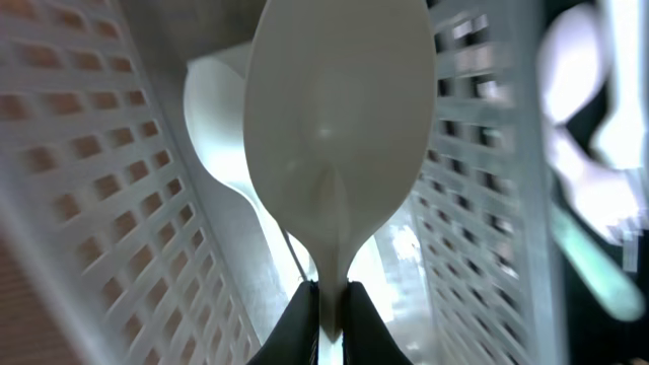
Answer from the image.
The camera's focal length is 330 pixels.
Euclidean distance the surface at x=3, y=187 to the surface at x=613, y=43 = 9 inches.
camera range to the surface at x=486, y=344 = 5 inches.
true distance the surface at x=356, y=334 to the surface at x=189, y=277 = 4 inches.
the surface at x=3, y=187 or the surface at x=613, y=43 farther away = The surface at x=613, y=43.
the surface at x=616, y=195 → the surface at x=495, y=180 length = 5 inches.
